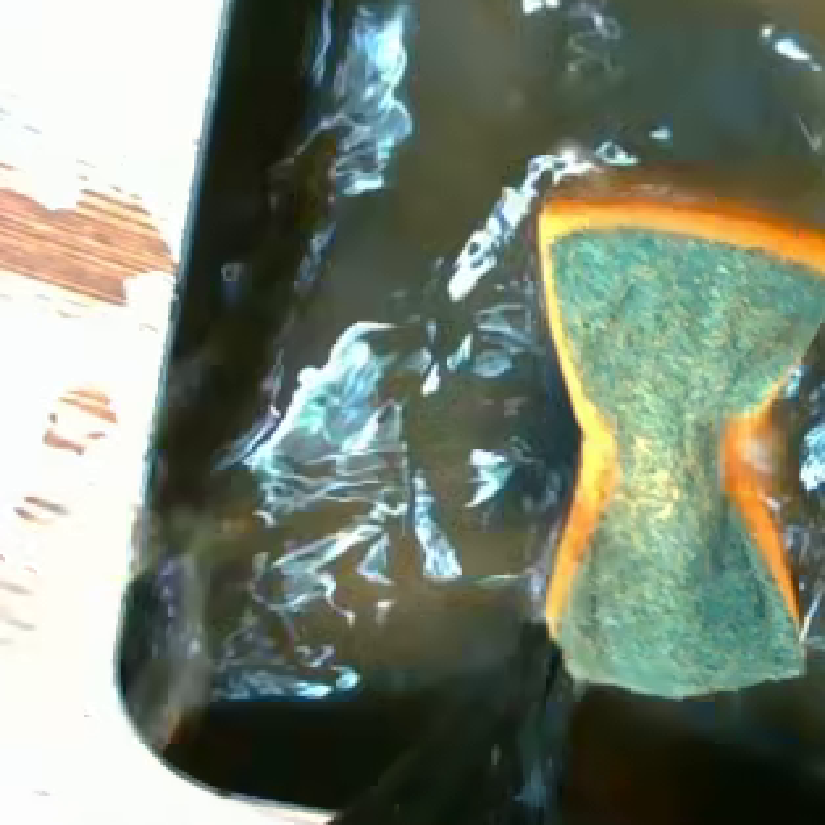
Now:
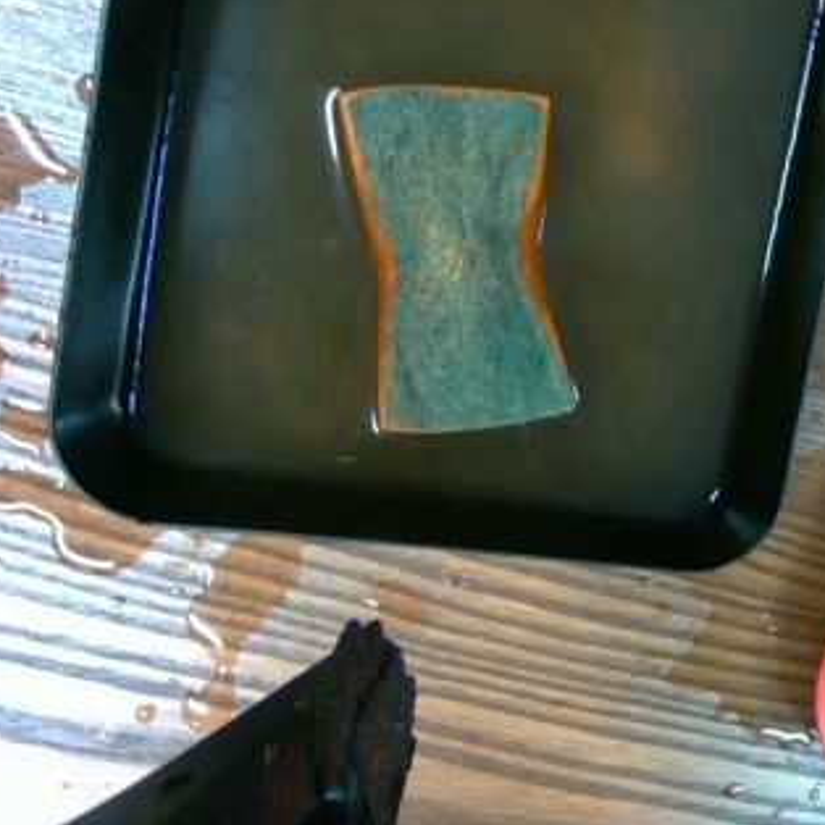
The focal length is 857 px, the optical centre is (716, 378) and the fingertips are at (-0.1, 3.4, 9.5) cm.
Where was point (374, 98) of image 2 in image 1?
[586, 247]
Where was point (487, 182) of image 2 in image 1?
[727, 376]
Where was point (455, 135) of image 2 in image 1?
[697, 307]
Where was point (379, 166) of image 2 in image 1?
[583, 341]
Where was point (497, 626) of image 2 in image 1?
out of view
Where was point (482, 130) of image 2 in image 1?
[736, 306]
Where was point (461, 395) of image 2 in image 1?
[651, 654]
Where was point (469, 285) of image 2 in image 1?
[681, 520]
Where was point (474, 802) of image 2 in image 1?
out of view
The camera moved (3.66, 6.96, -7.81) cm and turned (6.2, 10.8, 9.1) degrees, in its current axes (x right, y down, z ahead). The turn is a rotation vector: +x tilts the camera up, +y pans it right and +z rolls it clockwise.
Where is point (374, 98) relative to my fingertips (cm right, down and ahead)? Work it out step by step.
Match in image 1: (586, 247)
Lens distortion: small
Corrected for the turn = (586, 247) rotated by (-6.2, -10.8, -9.1) degrees = (404, 373)
Shift in y = 373 − 98 = 275 px
Pixels from centre = 373 − 378 = -5 px
Depth = (focal length × move down − pixels from centre × move ahead) / shift = (857 × 6.96 − (-5) × (-7.81)) / 275 = (5964.72 − 39.05) / 275 = 5925.67 / 275 = 21.5 cm
Right of the camera = (x − centre x) × depth / focal length = (374 − 716) × 21.5 / 857 = -8.6 cm
Down from the camera = (y − centre y) × depth / focal length = (98 − 378) × 21.5 / 857 = -7.0 cm
Offset = (right, down, depth) − fingertips = (-8.6, -7.0, 21.5) − (-0.1, 3.4, 9.5) = (-8.5, -10.4, 12.0) cm
If I closed now, would that point be between the fingertips? no
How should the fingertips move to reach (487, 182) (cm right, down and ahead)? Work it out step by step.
Match in image 1: (727, 376)
Lens distortion: small
Corrected for the turn = (727, 376) rotated by (-6.2, -10.8, -9.1) degrees = (571, 481)
Shift in y = 481 − 182 = 299 px
Pixels from centre = 481 − 378 = 103 px
Depth = (focal length × move down − pixels from centre × move ahead) / shift = (857 × 6.96 − 103 × (-7.81)) / 299 = (5964.72 − (-804.43)) / 299 = 6769.15 / 299 = 22.6 cm
Right of the camera = (x − centre x) × depth / focal length = (487 − 716) × 22.6 / 857 = -6.0 cm
Down from the camera = (y − centre y) × depth / focal length = (182 − 378) × 22.6 / 857 = -5.2 cm
Offset = (right, down, depth) − fingertips = (-6.0, -5.2, 22.6) − (-0.1, 3.4, 9.5) = (-5.9, -8.6, 13.1) cm
If I closed now, would that point be between the fingertips? no
